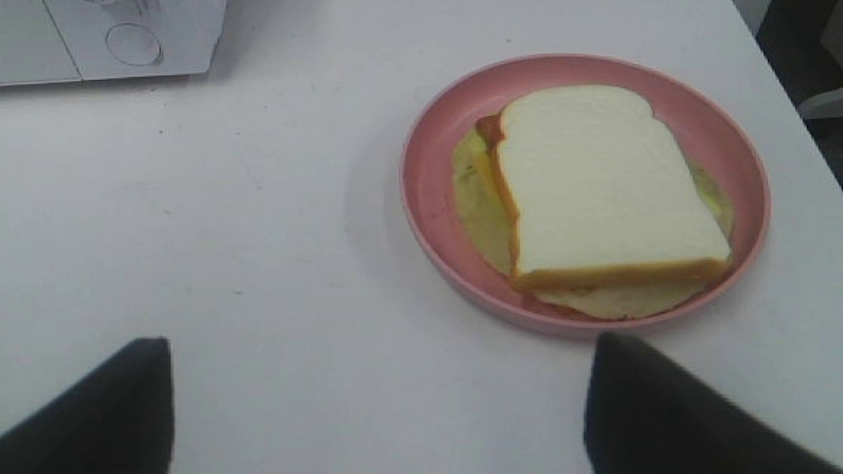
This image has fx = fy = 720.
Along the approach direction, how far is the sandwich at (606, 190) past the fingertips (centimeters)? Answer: Roughly 26.2cm
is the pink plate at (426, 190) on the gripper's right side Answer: Yes
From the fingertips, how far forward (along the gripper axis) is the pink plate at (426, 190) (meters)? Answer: Roughly 0.314m
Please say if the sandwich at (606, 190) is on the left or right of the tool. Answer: Right
